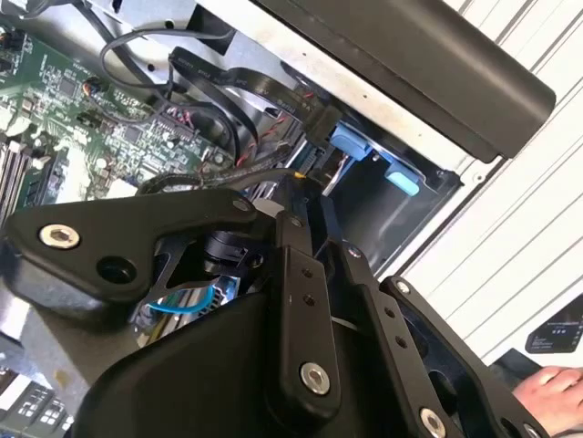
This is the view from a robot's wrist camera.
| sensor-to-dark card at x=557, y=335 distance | 541 millimeters. |
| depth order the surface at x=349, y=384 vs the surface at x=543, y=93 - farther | The surface at x=543, y=93. |
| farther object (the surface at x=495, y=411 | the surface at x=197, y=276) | The surface at x=197, y=276. |
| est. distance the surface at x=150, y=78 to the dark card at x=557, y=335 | 644 millimeters. |
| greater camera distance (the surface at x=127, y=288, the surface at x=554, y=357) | The surface at x=554, y=357. |
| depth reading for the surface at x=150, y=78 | 290 millimeters. |
